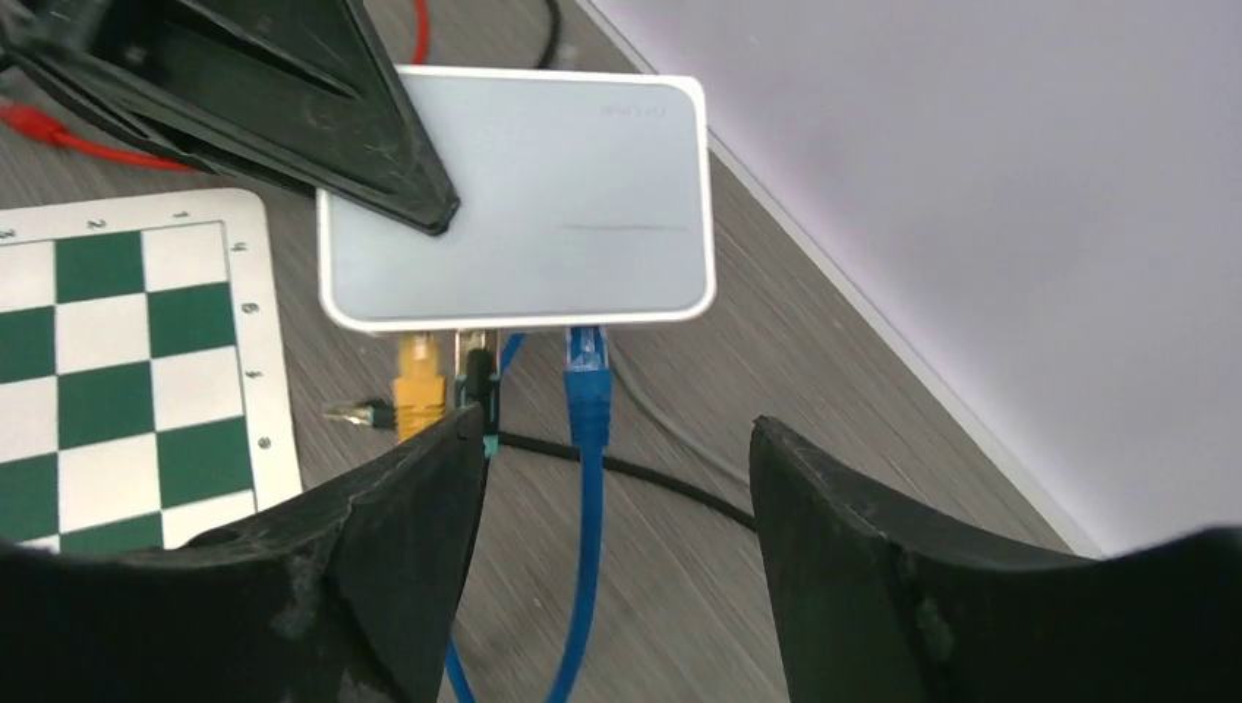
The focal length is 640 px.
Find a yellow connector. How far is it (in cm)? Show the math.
Location: (421, 384)
Opposite edges: (393, 388), (445, 388)
Size in the image = 445 - 393 = 52 px
Actual size ≈ 1.4 cm
Distance from the camera = focal length × actual size / size in the image = 640 × 1.4 / 52 = 17.2 cm
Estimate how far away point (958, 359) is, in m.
0.40
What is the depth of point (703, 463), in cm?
34.7
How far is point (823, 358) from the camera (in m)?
0.39
